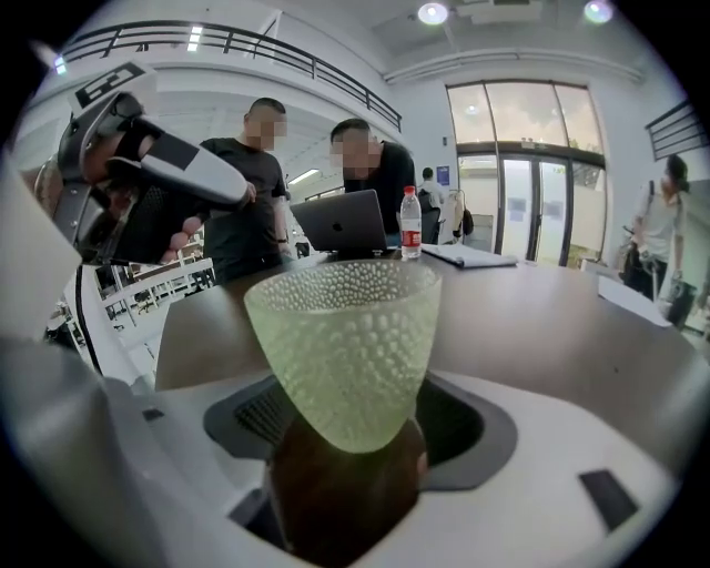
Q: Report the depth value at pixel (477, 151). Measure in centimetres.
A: 246.4 centimetres
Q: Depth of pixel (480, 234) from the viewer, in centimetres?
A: 287.6 centimetres
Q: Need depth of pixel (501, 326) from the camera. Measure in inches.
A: 6.4 inches
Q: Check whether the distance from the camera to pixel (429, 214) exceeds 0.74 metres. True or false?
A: true
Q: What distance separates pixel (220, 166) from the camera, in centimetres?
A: 8.0 centimetres
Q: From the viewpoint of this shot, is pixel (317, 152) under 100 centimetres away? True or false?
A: false
